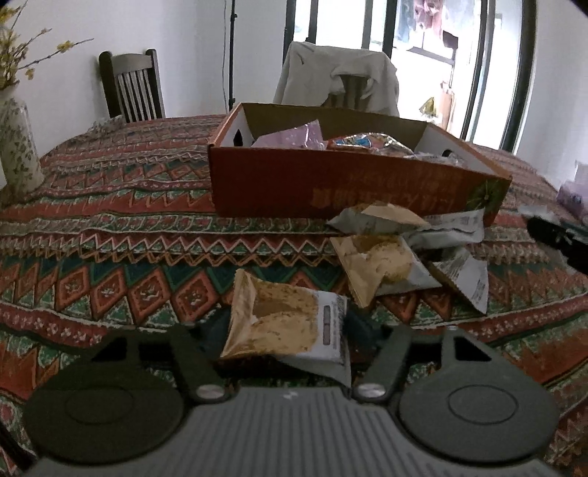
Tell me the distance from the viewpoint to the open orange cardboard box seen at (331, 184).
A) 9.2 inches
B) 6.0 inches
A

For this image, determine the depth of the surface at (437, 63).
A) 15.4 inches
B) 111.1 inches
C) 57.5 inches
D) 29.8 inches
B

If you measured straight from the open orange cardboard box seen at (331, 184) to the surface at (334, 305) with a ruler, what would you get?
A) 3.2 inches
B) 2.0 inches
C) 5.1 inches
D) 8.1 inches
C

